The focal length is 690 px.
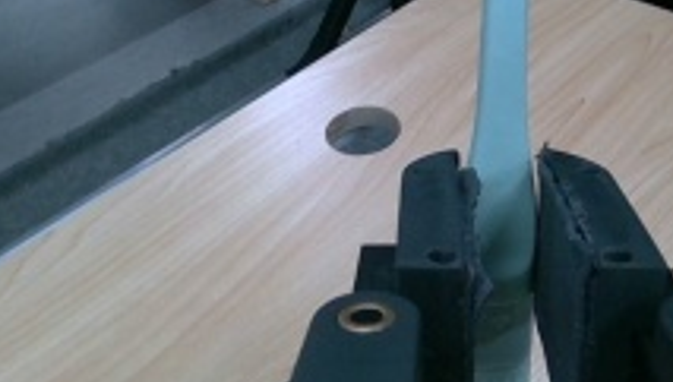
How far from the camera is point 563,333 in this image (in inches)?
3.25

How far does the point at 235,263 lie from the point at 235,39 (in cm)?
133.8

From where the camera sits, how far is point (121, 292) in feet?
1.270

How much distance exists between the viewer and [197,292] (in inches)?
14.91

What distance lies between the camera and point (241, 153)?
45.4cm

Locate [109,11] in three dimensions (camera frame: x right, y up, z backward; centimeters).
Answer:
(-57.4, 46.3, -183.4)

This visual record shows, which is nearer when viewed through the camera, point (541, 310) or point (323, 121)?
point (541, 310)

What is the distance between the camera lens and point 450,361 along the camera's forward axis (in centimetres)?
7.8

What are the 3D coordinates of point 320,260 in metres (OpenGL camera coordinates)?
(-0.007, -0.038, -0.380)

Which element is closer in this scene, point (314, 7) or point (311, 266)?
point (311, 266)

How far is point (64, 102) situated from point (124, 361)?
1.333m

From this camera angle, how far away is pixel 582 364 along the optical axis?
0.252ft

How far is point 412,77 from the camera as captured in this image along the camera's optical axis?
48.4 centimetres

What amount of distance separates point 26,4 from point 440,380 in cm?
208.1

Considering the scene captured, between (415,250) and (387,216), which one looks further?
(387,216)

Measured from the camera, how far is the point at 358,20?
1699mm

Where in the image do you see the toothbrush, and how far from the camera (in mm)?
[503,131], 94 mm

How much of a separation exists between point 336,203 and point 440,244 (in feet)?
1.082
